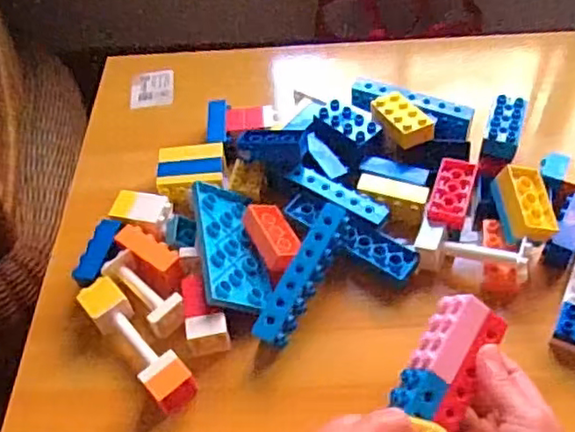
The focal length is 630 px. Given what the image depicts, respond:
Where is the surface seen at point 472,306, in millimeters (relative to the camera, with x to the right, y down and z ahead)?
(134, 65, 458)

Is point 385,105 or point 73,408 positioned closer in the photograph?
point 73,408

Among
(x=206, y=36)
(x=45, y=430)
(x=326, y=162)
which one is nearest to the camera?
(x=45, y=430)

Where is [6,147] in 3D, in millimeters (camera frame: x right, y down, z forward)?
(-386, -94, 871)

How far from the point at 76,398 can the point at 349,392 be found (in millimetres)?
220

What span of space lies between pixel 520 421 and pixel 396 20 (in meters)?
0.981

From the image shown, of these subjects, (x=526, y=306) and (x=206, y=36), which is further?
(x=206, y=36)

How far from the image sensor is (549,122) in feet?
5.085

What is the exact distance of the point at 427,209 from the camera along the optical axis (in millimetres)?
565

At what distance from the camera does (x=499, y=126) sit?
586 mm

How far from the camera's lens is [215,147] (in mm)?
635

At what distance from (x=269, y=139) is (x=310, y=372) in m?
0.227

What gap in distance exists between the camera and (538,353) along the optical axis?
51.0 centimetres

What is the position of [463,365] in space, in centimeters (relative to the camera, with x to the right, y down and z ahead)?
(12.4, 10.6, 44.8)

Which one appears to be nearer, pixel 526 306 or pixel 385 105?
pixel 526 306

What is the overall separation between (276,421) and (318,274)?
0.122 metres

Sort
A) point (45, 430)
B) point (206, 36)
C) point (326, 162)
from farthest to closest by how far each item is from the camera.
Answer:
point (206, 36) → point (326, 162) → point (45, 430)

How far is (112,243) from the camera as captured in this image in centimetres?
57.0

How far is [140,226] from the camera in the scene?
1.923ft

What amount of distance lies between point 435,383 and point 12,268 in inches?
24.13

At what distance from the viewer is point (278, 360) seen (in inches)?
20.71

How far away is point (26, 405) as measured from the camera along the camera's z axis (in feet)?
1.672

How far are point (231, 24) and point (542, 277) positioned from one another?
86.9cm
